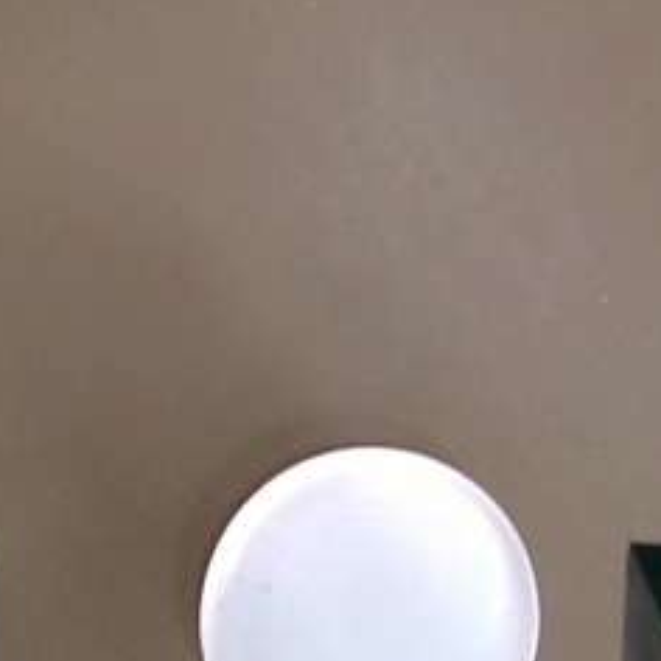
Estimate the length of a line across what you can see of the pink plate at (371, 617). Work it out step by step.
True span ≈ 18.6 cm
Edges: (200, 620), (539, 620)
Span in the image = 539 - 200 = 339 px
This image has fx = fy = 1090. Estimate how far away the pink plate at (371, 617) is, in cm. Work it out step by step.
Depth = focal length × true span / span in the image = 1090 × 18.6 / 339 = 59.8 cm
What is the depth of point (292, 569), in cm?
60.4
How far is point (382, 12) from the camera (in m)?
0.638
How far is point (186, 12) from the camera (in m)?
0.635
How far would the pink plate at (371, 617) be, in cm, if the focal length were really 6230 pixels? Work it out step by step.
Depth = focal length × true span / span in the image = 6230 × 18.6 / 339 = 341.8 cm
